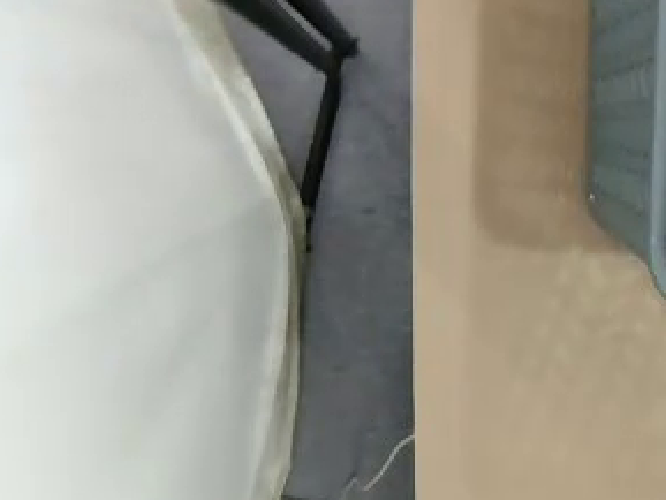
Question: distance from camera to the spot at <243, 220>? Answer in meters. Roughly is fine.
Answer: Approximately 1.03 m.

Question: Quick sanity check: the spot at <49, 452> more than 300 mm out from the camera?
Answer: Yes.

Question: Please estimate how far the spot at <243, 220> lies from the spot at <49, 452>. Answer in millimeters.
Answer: Approximately 540 mm.

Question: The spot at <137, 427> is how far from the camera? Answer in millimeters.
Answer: Approximately 690 mm.

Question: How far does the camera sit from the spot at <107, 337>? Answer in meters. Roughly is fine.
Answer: Approximately 0.63 m.

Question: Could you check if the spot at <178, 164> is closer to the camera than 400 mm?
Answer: No.

